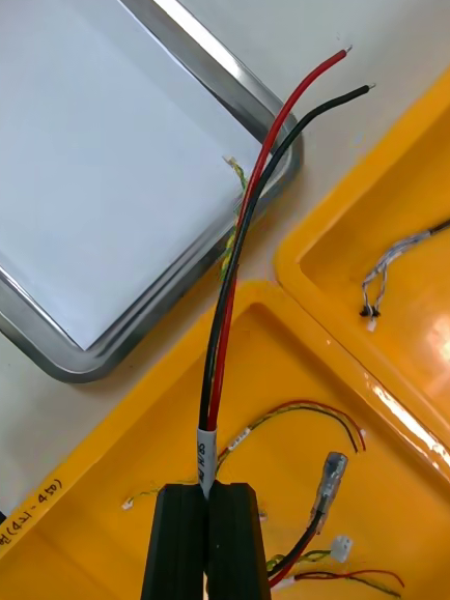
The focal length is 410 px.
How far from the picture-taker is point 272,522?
34.1 cm

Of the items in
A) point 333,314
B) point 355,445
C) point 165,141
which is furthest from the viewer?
point 355,445

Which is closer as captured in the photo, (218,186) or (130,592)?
(218,186)

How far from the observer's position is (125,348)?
0.989ft

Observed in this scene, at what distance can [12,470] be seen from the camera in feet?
1.11

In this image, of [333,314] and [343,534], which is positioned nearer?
[333,314]

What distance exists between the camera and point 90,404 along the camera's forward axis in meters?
0.33

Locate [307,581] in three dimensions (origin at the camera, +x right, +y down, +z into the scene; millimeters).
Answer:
(69, 238, 347)

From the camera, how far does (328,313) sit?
0.26 meters

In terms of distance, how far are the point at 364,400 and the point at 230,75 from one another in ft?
0.78

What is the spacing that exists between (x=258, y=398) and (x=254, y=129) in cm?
20.9

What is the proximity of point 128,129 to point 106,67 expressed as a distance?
0.05 meters

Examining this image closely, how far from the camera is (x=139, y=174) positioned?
0.31m

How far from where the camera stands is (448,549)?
1.138 ft

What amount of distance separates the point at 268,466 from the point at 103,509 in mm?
143

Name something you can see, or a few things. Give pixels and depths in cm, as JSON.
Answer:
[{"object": "metal tray", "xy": [92, 360], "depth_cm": 31.0}]

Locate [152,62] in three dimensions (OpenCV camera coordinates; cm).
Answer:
(-5.4, -17.9, 30.3)

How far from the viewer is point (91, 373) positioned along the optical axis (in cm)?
29.8
